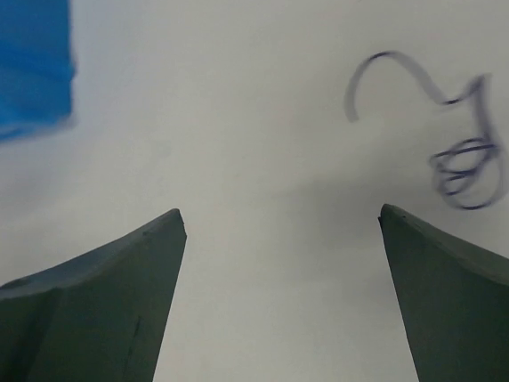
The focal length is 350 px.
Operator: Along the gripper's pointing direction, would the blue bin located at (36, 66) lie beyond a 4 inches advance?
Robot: Yes
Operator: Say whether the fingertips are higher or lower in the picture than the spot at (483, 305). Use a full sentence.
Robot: In the picture, the fingertips appear higher than the spot at (483, 305).
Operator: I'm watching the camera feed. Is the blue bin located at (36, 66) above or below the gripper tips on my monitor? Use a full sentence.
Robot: In the shot, the blue bin located at (36, 66) is above the gripper tips.
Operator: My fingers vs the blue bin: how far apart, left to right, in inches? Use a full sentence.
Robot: The horizontal offset in the image from the tool tip to the blue bin is 9.7 inches left.
